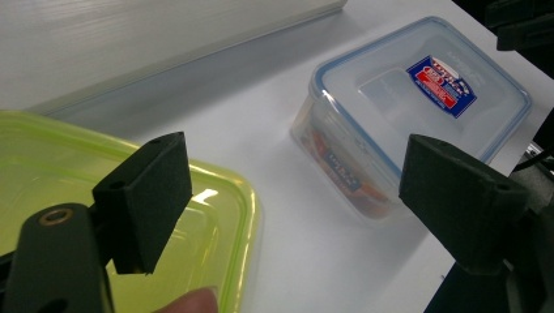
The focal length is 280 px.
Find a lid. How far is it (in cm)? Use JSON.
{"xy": [418, 84], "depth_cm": 21.8}
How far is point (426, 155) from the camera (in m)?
0.092
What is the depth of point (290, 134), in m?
0.248
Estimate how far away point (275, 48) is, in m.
0.294
